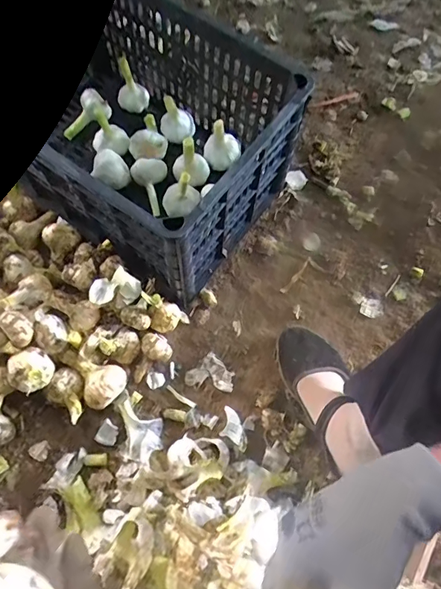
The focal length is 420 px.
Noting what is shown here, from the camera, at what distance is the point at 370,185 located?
0.723 metres

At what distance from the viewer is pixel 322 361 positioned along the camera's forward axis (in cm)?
59.4

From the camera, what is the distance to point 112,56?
2.415 feet

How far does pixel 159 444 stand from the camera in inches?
21.96

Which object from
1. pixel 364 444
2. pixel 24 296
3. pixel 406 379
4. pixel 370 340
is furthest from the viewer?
pixel 370 340

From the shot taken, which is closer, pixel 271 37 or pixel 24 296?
pixel 24 296

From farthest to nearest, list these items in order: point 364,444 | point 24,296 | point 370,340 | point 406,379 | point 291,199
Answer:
point 291,199
point 370,340
point 24,296
point 364,444
point 406,379

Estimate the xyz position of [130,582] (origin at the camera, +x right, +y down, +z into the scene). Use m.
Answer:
(-0.102, 0.327, 0.482)

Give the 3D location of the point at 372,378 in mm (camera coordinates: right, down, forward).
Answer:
(170, 94, 474)

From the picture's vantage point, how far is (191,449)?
54.1cm

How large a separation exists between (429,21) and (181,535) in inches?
39.26

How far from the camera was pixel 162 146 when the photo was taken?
2.241ft

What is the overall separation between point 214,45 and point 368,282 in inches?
16.42

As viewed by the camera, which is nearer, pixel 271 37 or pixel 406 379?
pixel 406 379

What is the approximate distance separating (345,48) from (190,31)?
1.197 ft

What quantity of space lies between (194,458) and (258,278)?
0.289m

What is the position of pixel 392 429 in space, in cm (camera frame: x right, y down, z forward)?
(17.8, 13.9, 43.7)

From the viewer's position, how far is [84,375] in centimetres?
59.4

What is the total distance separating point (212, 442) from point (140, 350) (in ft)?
0.538

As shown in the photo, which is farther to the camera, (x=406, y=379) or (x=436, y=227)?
(x=436, y=227)

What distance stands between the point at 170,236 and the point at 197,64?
0.324m

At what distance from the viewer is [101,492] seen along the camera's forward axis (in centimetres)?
55.6

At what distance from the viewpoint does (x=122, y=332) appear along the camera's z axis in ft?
2.031
